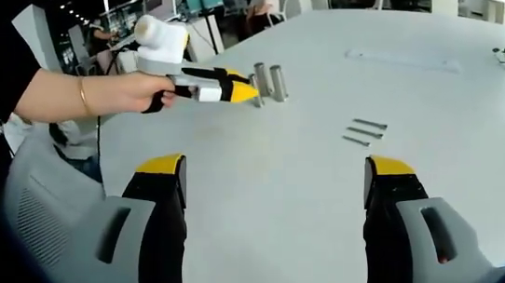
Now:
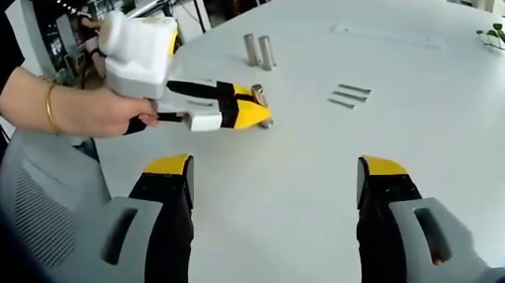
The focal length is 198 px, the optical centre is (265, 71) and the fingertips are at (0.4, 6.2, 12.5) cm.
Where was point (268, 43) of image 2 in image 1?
[280, 73]
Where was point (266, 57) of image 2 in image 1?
[278, 87]
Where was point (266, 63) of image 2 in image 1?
[278, 94]
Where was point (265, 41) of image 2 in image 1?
[276, 71]
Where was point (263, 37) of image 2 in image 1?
[274, 67]
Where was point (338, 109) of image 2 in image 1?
[353, 147]
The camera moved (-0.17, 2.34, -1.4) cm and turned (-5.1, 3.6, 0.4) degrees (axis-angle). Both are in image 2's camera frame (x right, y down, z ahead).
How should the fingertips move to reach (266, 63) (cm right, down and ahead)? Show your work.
Same point in image 1: (278, 94)
Lens distortion: small
Corrected for the turn = (278, 94) rotated by (5.1, -3.6, -0.4) degrees = (266, 76)
Parallax in y = 76 - 63 = 13 px
Pixels from centre = 76 - 71 = 5 px
Depth = (focal length × move down - pixels from centre × move ahead) / parallax = (198 × 2.34 - 5 × (-1.4)) / 13 = (463.32 - (-7)) / 13 = 470.32 / 13 = 36.2 cm
Right of the camera = (x - centre x) × depth / focal length = (266 - 265) × 36.2 / 198 = 0.2 cm
Down from the camera = (y - centre y) × depth / focal length = (63 - 71) × 36.2 / 198 = -1.5 cm
Offset = (right, down, depth) - fingertips = (0.2, -1.5, 36.2) - (0.4, 6.2, 12.5) = (-0.2, -7.7, 23.7) cm
Between the fingers? no
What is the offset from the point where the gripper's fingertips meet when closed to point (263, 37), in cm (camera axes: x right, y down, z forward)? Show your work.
Same point in image 1: (274, 67)
Lens distortion: small
Corrected for the turn = (274, 67) rotated by (5.1, -3.6, -0.4) degrees = (261, 49)
Parallax in y = 49 - 37 = 12 px
Pixels from centre = 49 - 71 = -22 px
Depth = (focal length × move down - pixels from centre × move ahead) / parallax = (198 × 2.34 - (-22) × (-1.4)) / 12 = (463.32 - 30.8) / 12 = 432.52 / 12 = 36.0 cm
Right of the camera = (x - centre x) × depth / focal length = (263 - 265) × 36.0 / 198 = -0.4 cm
Down from the camera = (y - centre y) × depth / focal length = (37 - 71) × 36.0 / 198 = -6.2 cm
Offset = (right, down, depth) - fingertips = (-0.4, -6.2, 36.0) - (0.4, 6.2, 12.5) = (-0.8, -12.4, 23.5) cm
Between the fingers? no
